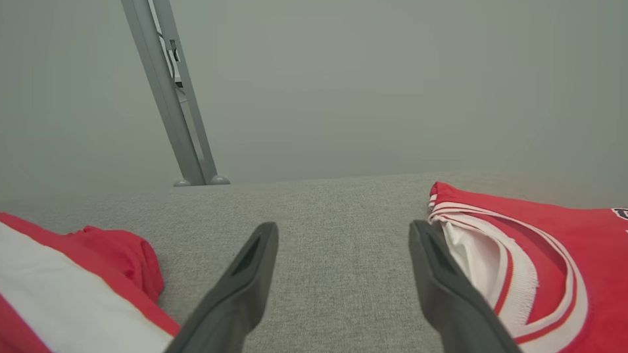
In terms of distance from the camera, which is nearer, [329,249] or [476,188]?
[329,249]

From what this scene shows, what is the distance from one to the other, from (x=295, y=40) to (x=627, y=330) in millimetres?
559

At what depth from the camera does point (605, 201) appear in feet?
2.12

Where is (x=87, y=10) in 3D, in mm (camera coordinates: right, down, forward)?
(-368, -268, 565)

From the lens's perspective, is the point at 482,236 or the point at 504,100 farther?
the point at 504,100

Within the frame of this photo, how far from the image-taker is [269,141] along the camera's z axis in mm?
658

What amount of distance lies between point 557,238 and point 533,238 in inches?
0.87

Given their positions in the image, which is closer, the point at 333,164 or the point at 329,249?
the point at 329,249

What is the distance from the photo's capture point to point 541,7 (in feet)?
1.67

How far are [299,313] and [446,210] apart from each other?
0.458 feet

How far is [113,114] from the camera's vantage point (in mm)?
645

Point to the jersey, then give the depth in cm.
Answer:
(608, 295), 16.4 cm

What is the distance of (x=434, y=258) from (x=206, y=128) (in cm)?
63.5

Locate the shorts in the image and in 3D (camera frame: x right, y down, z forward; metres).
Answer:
[16, 281], at (-0.132, 0.047, 0.146)

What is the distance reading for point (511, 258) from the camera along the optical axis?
0.561 feet

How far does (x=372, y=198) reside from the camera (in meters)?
0.33

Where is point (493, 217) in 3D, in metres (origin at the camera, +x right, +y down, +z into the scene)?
(0.130, 0.029, 0.225)

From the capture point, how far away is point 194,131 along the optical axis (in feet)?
2.17

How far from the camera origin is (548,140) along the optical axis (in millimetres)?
603
